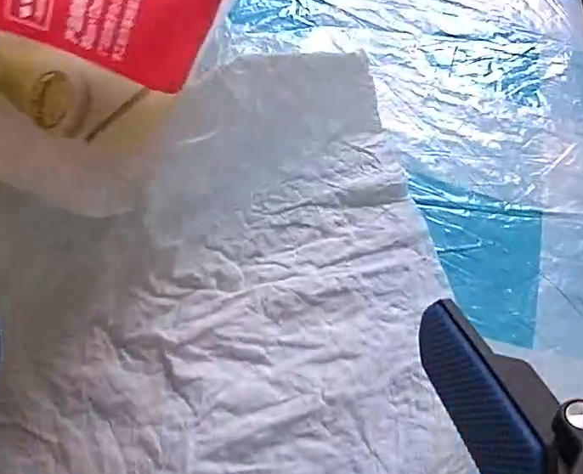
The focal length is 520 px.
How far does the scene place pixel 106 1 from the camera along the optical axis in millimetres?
110

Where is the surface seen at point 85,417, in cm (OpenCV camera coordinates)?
(-5.4, 5.2, 13.1)

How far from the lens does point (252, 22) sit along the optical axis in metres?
0.23

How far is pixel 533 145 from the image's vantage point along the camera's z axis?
7.84 inches

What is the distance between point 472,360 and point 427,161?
10.9cm

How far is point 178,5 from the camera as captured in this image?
0.379ft

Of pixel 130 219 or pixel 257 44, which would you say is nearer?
pixel 130 219

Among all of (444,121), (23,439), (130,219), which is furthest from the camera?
(444,121)

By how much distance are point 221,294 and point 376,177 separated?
0.07m

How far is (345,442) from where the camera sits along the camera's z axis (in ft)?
0.44

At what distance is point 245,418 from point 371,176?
9.4 centimetres

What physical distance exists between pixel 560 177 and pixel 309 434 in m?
0.14

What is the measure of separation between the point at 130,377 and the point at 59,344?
0.02 m

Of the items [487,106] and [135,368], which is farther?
[487,106]

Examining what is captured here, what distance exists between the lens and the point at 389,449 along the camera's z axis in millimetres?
134

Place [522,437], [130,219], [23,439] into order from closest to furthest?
[522,437], [23,439], [130,219]

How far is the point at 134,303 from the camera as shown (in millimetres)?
151

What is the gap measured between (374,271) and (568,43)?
18.4cm

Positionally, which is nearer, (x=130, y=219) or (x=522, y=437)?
(x=522, y=437)

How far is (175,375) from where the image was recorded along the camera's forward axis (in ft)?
0.46

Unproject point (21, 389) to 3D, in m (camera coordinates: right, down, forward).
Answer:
(-0.075, 0.046, 0.131)

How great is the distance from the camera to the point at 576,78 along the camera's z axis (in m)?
0.23

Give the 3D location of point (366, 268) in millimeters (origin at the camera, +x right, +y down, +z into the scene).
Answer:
(24, 10, 164)
